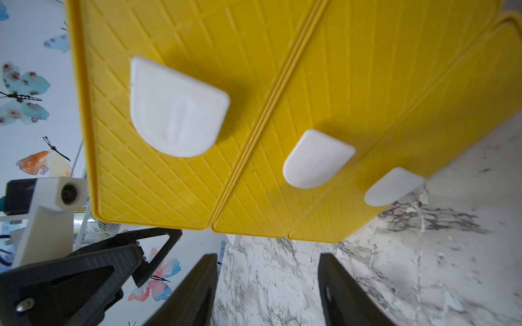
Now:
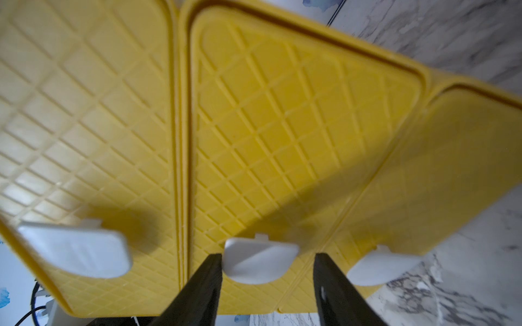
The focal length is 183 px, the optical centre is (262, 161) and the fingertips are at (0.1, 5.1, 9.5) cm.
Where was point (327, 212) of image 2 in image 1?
[380, 123]
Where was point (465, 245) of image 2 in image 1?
[450, 175]
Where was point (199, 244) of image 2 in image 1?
[264, 142]
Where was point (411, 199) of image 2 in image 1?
[436, 124]
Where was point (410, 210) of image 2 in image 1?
[431, 136]
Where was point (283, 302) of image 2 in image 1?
[296, 226]
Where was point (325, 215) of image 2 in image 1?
[377, 126]
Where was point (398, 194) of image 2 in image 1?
[431, 118]
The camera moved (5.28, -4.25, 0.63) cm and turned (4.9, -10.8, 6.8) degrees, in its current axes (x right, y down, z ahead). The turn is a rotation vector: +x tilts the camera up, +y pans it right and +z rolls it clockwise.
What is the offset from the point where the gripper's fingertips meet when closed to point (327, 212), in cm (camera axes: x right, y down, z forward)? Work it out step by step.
In image 1: (380, 123)
Lens distortion: small
With the camera's turn undone = (380, 123) rotated by (-4.9, 10.8, -6.8) degrees = (428, 117)
Parallax in x = 428 - 327 = 101 px
Pixels from centre = 428 - 262 = 166 px
Depth = (focal length * move right - pixels from centre * move ahead) / parallax = (183 * 5.28 - 166 * 0.63) / 101 = (966.24 - 104.58) / 101 = 861.66 / 101 = 8.5 cm
Right of the camera ≈ 3.1 cm
Down from the camera ≈ 2.2 cm
Offset = (right, down, depth) - fingertips = (3.1, 2.2, 8.5) - (0.1, 5.1, 9.5) = (3.0, -2.9, -1.0) cm
Would closing now pinch that exact spot? no
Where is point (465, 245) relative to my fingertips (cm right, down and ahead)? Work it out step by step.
In image 1: (450, 175)
Lens distortion: small
With the camera's turn undone = (450, 175) rotated by (-4.9, 10.8, -6.8) degrees = (542, 166)
Parallax in y = 166 - 245 = -79 px
Pixels from centre = 166 - 161 = 5 px
Depth = (focal length * move down - pixels from centre * move ahead) / parallax = (183 * (-4.25) - 5 * 0.63) / (-79) = (-777.75 - 3.15) / (-79) = -780.9 / (-79) = 9.9 cm
Right of the camera ≈ 11.0 cm
Down from the camera ≈ 4.3 cm
Offset = (right, down, depth) - fingertips = (11.0, 4.3, 9.9) - (0.1, 5.1, 9.5) = (10.9, -0.8, 0.4) cm
Would closing now pinch that exact spot? no
